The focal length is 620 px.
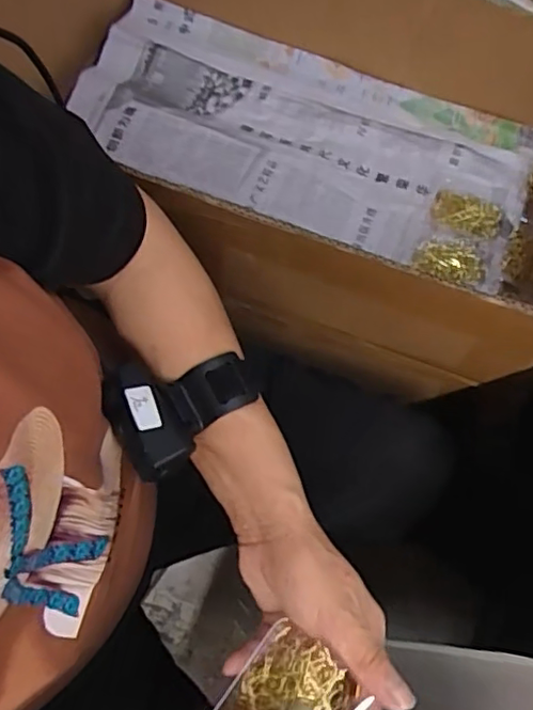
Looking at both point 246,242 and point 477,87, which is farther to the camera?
point 477,87

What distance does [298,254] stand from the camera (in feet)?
1.615

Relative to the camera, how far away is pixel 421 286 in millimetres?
466

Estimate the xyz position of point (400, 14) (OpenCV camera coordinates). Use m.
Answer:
(0.136, -0.347, 0.610)

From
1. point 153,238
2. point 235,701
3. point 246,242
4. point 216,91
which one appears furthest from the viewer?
point 216,91

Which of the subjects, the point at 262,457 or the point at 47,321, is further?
the point at 262,457

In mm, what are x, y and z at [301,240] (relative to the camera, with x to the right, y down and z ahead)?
(27, -88, 471)

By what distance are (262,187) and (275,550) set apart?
394 millimetres

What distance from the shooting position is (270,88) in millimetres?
691

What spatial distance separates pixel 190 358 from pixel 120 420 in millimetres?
57

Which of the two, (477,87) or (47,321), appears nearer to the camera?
(47,321)

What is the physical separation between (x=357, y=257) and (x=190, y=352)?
15.3 cm

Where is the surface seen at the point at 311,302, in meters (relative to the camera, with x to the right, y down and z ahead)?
(0.041, -0.048, 0.563)

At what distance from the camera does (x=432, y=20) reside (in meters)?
0.604

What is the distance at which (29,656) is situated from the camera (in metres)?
0.360

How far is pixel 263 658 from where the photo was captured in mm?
368

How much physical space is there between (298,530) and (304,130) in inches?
18.75

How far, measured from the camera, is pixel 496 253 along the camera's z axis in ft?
2.043

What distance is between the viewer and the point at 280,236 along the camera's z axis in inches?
18.78

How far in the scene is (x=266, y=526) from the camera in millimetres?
368

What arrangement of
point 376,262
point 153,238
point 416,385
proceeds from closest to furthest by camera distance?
1. point 153,238
2. point 376,262
3. point 416,385

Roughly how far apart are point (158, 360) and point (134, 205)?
98mm

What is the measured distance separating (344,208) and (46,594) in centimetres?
45.3
